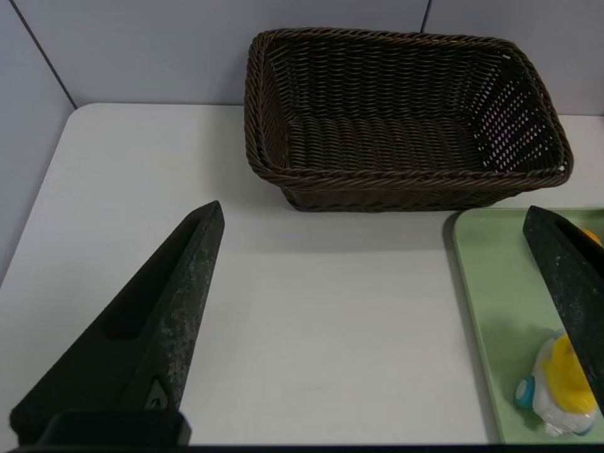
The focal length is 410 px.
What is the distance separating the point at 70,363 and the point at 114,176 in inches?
16.80

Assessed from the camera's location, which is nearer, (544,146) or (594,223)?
(544,146)

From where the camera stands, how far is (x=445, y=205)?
1.368 ft

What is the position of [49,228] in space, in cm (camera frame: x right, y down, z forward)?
(-24.8, 0.2, 42.3)

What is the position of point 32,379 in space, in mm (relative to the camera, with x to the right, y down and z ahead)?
(-217, 124, 346)

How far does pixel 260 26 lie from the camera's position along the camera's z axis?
428 mm

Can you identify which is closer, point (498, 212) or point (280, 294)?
point (280, 294)

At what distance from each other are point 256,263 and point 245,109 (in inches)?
5.68

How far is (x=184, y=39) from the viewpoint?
0.442 metres

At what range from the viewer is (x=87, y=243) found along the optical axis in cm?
41.4

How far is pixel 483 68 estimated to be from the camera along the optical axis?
17.36 inches

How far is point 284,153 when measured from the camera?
45.1cm

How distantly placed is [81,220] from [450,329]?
0.379 metres

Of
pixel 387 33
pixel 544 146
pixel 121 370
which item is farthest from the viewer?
pixel 387 33

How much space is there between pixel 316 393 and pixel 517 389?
0.172 m

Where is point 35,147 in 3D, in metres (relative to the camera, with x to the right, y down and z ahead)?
(-0.279, -0.083, 0.453)

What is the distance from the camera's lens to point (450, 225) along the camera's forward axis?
0.427 metres

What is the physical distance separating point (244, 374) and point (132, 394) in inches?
11.55

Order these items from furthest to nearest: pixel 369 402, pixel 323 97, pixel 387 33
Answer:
pixel 323 97, pixel 387 33, pixel 369 402

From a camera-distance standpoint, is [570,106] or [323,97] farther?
[570,106]

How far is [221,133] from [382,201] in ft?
0.711

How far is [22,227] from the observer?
43.1 centimetres

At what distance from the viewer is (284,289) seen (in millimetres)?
388
